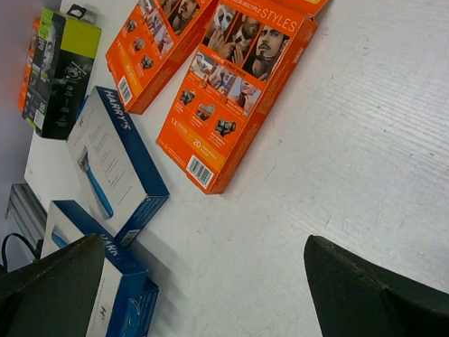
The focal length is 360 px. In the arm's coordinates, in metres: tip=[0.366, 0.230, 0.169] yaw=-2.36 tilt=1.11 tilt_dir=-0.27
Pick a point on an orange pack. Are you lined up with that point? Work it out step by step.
Orange pack: at (261, 30)
Where the gripper would land if lowered straight down: (354, 221)
Gap right in the image ≈ -0.064 m
Gap up in the image ≈ 0.158 m
Image right, in the arm's axes = (cos(yaw), sin(yaw)) = (cos(-2.36), sin(-2.36)) = (-0.710, -0.704)
Image up, in the arm's axes = (-sin(yaw), cos(yaw)) = (0.704, -0.710)
Move = gap right × image right + gap up × image up = -0.064 × (-0.710, -0.704) + 0.158 × (0.704, -0.710) = (0.157, -0.067) m
New position = tip + move = (0.366, 0.230) + (0.157, -0.067) = (0.523, 0.163) m
Length of the move = √(0.157² + (-0.067)²) = 0.171 m
Lined up (within 0.02 m)? 0.171 ≥ 0.02, so no
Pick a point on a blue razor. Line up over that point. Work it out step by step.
Blue razor: at (84, 162)
Where the gripper would land if lowered straight down: (354, 221)
Gap right in the image ≈ -0.352 m
Gap up in the image ≈ 0.069 m
Image right, in the arm's axes = (cos(yaw), sin(yaw)) = (cos(-2.36), sin(-2.36)) = (-0.710, -0.704)
Image up, in the arm's axes = (-sin(yaw), cos(yaw)) = (0.704, -0.710)
Move = gap right × image right + gap up × image up = -0.352 × (-0.710, -0.704) + 0.069 × (0.704, -0.710) = (0.298, 0.199) m
New position = tip + move = (0.366, 0.230) + (0.298, 0.199) = (0.664, 0.429) m
Length of the move = √(0.298² + 0.199²) = 0.358 m
Lined up before the move (within 0.02 m)? 0.358 ≥ 0.02, so no
